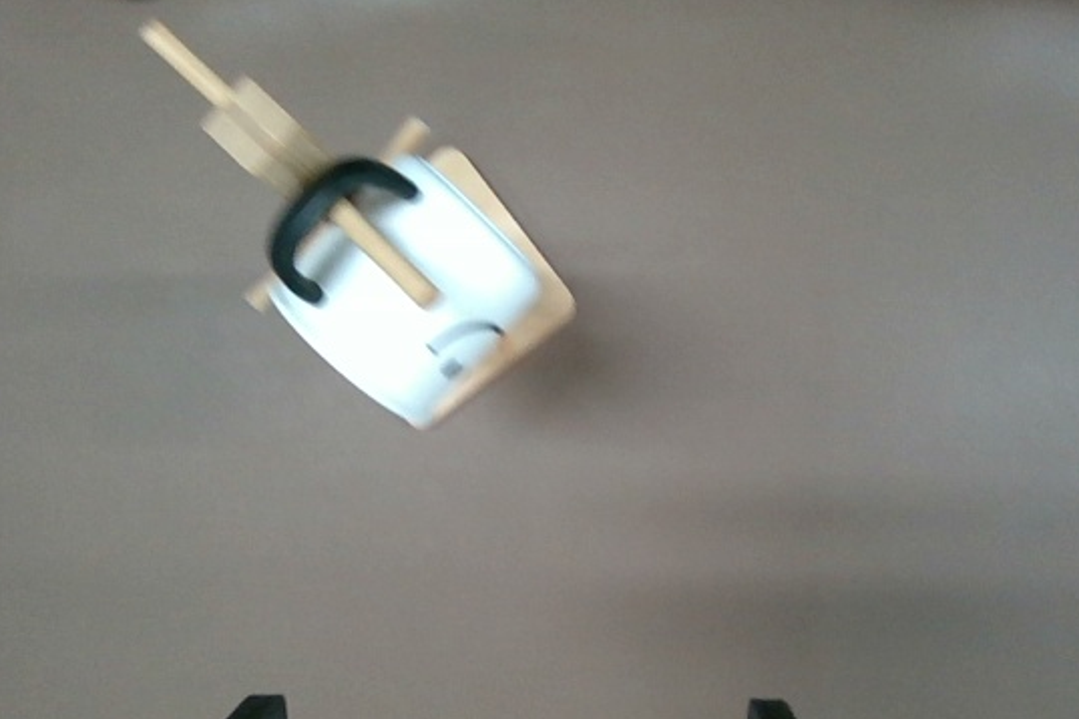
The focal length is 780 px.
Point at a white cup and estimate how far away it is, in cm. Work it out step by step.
Location: (402, 352)
Opposite edges: (324, 356), (465, 197)
Size in pixels = √((465 - 324)² + (356 - 197)²) = 213 px
Physical size ≈ 8.9 cm
Depth = focal length × physical size / size in pixels = 780 × 8.9 / 213 = 32.6 cm
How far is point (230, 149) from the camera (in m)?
0.28
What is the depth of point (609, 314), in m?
0.61
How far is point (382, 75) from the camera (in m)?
0.61
